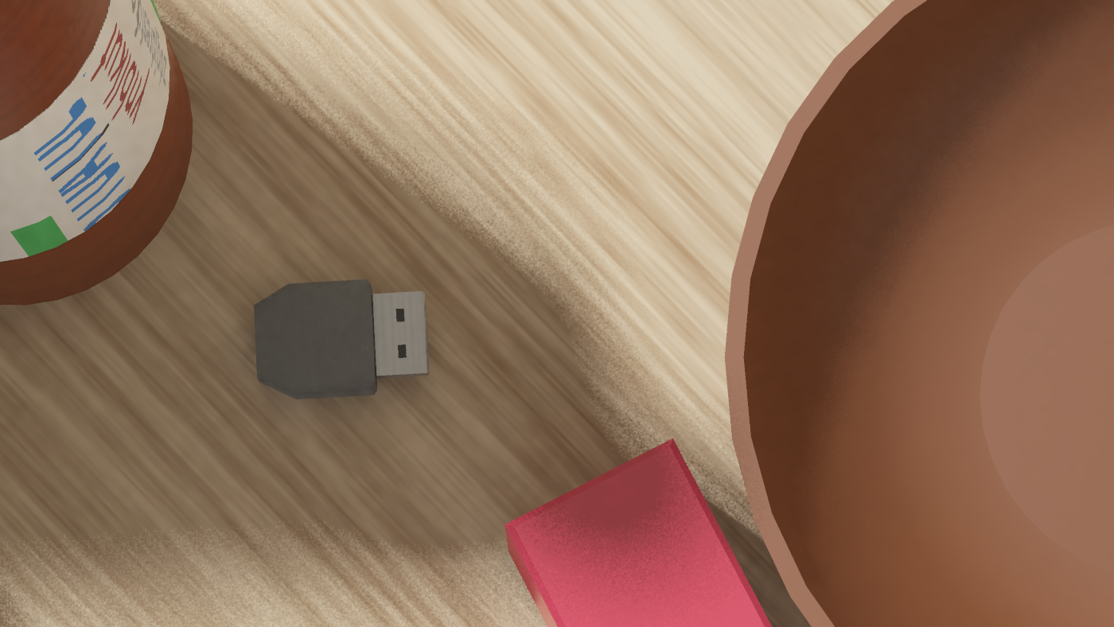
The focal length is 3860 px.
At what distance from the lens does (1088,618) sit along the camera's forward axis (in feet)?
2.108

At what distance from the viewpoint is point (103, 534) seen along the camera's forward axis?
2.134 ft

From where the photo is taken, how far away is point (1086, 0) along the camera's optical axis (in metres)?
0.636

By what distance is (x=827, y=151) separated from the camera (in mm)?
625

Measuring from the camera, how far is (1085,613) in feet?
2.109

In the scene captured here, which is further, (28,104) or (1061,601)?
(1061,601)

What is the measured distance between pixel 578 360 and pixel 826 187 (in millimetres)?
56

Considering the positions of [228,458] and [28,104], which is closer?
[28,104]

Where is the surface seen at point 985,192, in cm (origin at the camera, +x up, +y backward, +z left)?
(2.0, -65.1, -7.2)

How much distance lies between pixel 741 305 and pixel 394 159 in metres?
0.081

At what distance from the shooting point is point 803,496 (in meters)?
0.621

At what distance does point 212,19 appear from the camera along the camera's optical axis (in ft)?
2.183

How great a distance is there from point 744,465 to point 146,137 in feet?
0.353

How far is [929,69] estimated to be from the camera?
0.633 meters

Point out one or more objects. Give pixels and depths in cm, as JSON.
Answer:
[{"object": "plug", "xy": [338, 338], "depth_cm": 64.7}]

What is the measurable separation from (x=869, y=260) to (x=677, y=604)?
73mm

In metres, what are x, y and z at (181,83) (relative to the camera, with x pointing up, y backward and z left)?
(0.039, -0.649, 0.063)
